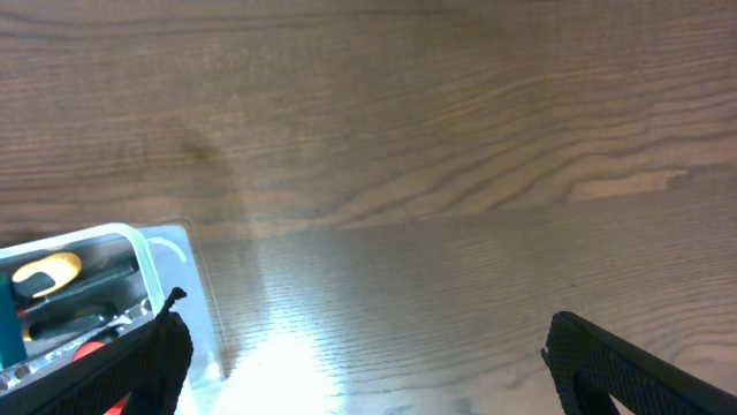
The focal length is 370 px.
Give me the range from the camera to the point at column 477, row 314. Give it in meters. 0.363 m or so.
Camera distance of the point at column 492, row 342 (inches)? The point at column 492, row 342 sits about 14.4 in away.
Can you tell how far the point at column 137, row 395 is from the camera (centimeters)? 8.2 cm, roughly.
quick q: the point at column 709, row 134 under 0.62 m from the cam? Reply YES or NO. YES
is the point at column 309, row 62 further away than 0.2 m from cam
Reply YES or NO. YES
